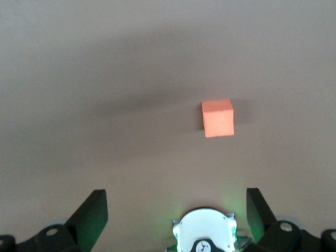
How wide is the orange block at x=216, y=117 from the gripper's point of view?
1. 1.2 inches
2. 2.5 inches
2
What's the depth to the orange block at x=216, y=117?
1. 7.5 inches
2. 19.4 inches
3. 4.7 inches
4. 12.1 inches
2
